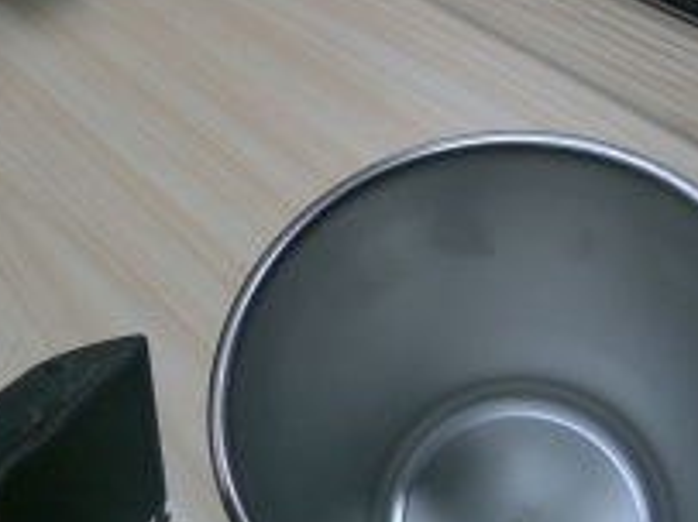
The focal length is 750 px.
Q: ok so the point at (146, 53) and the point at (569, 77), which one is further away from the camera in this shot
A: The point at (146, 53).
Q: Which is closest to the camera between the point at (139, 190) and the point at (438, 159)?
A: The point at (438, 159).
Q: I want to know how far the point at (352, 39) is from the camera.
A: 308 millimeters.
